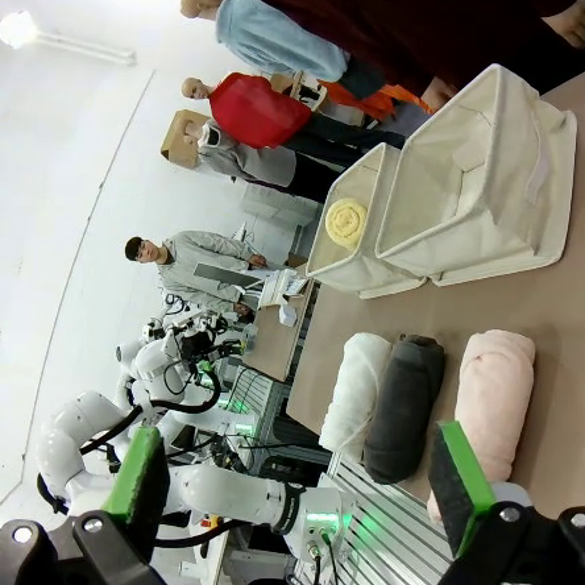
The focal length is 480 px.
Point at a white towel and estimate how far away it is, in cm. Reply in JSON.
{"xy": [349, 391], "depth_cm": 78.1}
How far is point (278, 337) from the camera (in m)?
2.303
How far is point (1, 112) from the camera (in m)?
3.899
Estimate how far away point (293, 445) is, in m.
2.057
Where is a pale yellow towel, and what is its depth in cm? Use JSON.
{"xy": [345, 222], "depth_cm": 77.4}
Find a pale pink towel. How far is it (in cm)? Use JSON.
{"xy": [485, 411], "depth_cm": 45.5}
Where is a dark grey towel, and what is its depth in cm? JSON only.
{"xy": [402, 403], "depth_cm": 62.8}
